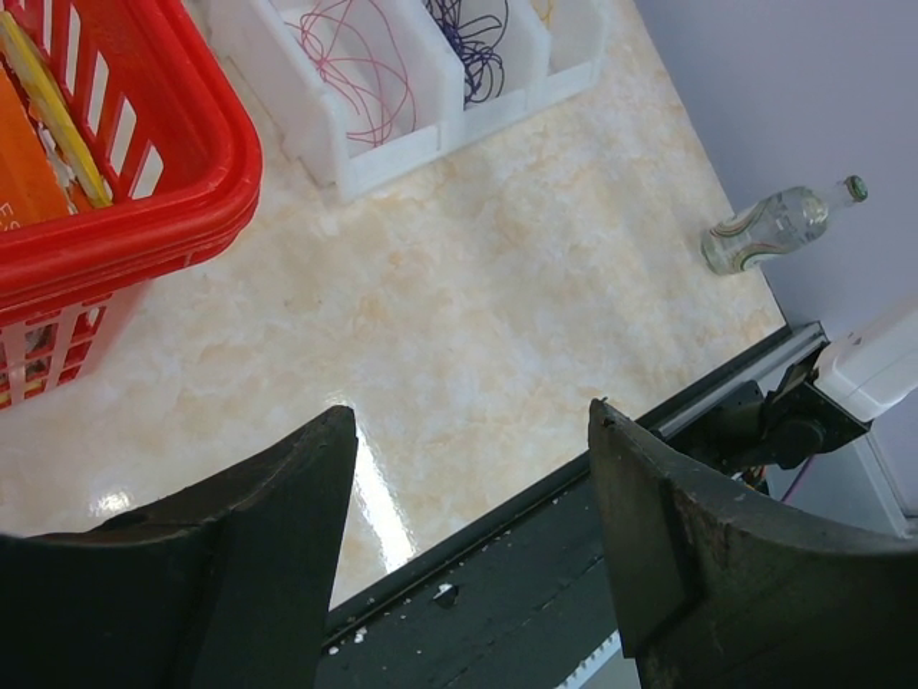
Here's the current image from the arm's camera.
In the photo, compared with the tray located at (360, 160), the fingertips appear lower.
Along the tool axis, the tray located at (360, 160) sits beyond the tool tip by 11.0 in.
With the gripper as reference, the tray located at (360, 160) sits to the left.
